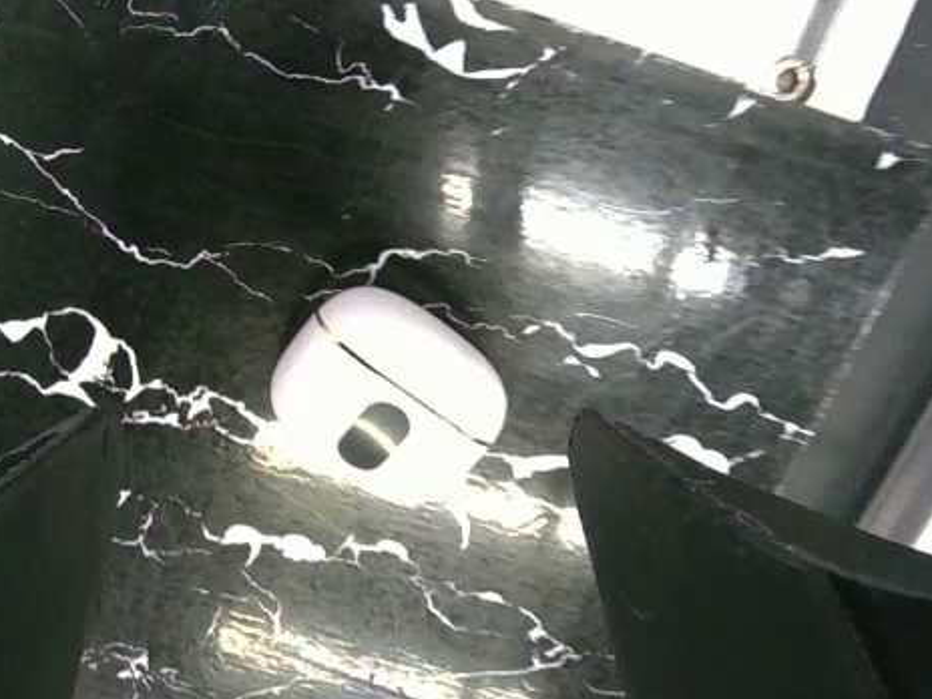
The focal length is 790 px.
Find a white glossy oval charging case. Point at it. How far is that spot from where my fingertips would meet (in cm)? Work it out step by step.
Where the fingertips would meet: at (339, 428), depth: about 14.9 cm
White glossy oval charging case: at (378, 392), depth: about 18.2 cm
Forward = object depth - fingertip depth = 18.2 - 14.9 = 3.3 cm
Right of the fingertips: about 0.9 cm
Down from the fingertips: about -0.4 cm
Distance = sqrt(forward^2 + right^2 + down^2) = sqrt(3.3^2 + 0.9^2 + (-0.4)^2) = 3.4 cm
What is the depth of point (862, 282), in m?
0.20
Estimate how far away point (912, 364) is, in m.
0.20
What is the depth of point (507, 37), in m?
0.18
